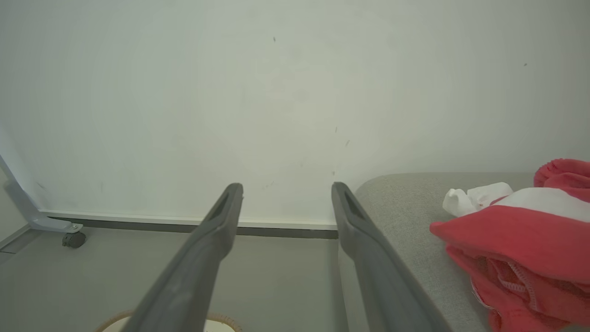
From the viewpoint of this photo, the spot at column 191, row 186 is 72.1cm away.
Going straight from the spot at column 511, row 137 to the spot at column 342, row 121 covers 42.7cm.
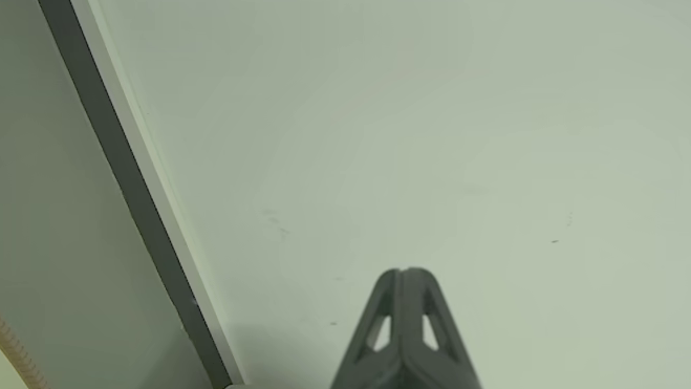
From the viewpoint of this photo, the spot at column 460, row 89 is 61.0cm away.
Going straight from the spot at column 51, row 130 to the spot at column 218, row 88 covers 21.4cm.
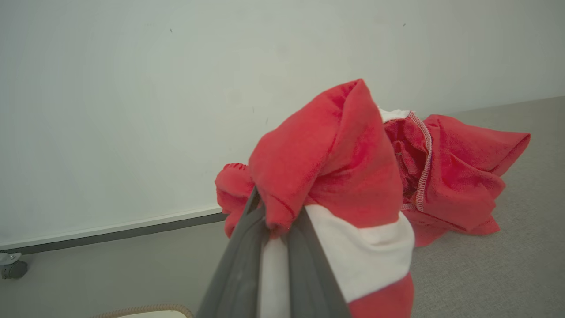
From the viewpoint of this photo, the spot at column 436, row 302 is 18.4cm away.
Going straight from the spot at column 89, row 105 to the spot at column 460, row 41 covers 96.6cm.
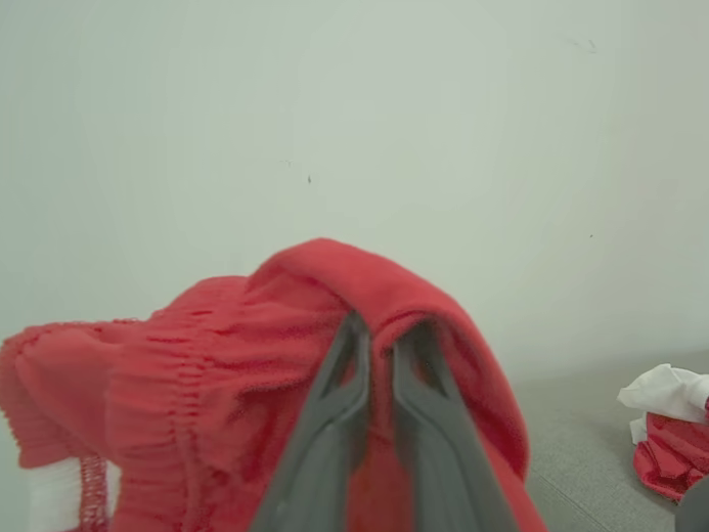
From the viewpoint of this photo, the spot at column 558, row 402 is 66.2cm away.
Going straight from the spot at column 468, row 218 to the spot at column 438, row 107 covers 17.0cm.
